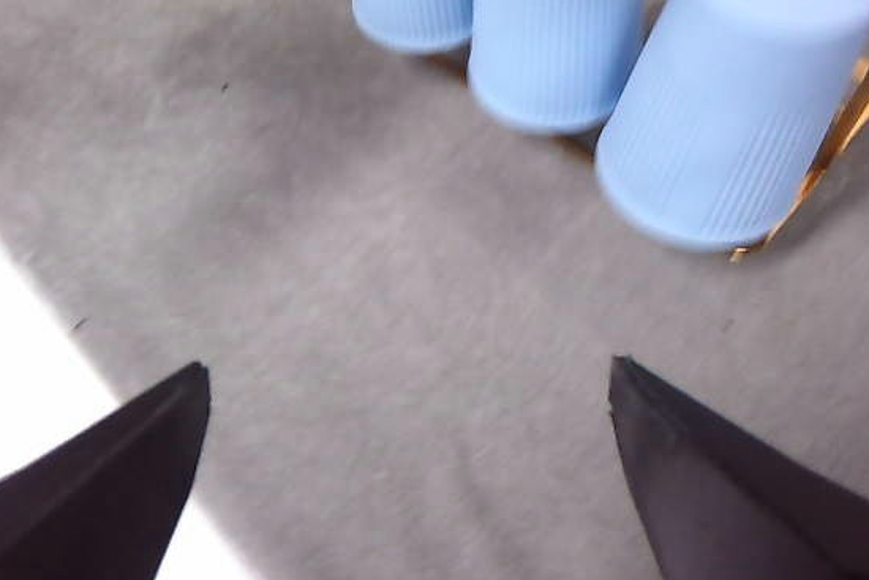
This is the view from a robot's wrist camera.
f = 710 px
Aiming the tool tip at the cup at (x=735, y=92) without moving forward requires 10.2 cm right and 2.6 cm up.
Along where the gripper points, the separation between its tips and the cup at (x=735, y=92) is 11.9 cm.
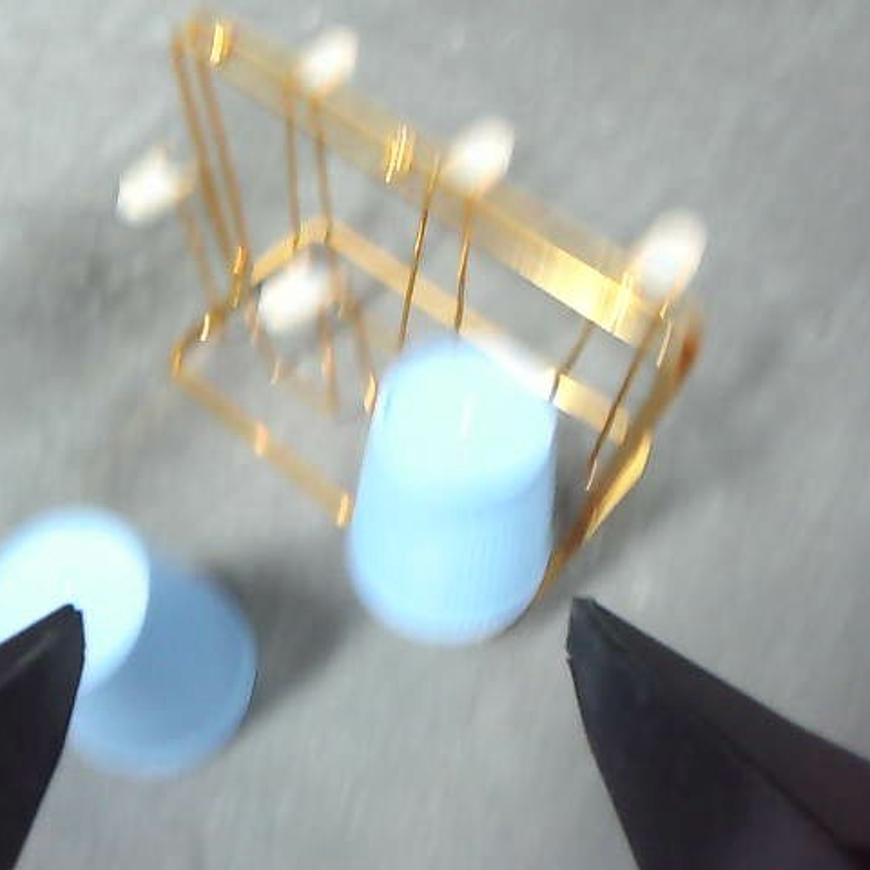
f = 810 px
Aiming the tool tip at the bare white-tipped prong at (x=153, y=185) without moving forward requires 6.5 cm left and 4.7 cm up.
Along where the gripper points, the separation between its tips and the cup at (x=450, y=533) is 12.0 cm.
